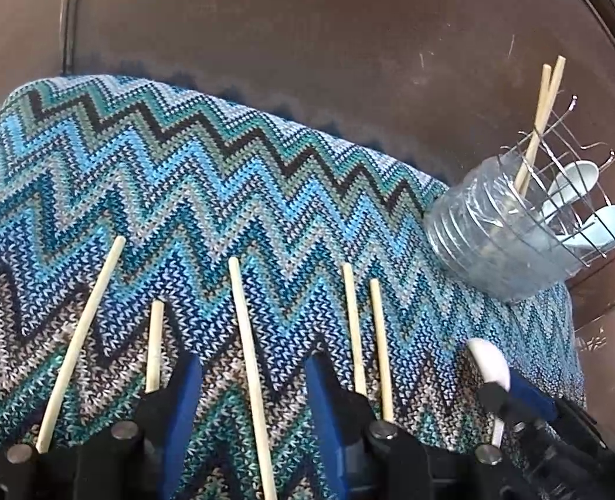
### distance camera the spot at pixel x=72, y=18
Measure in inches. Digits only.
7.6

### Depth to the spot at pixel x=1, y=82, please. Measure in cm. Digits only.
21.9

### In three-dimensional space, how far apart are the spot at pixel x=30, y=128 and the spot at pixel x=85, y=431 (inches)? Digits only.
7.3

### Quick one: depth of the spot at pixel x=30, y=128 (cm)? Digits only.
17.0

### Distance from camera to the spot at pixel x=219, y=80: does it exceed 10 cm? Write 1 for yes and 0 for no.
1

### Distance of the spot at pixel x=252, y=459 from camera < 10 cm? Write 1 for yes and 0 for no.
0

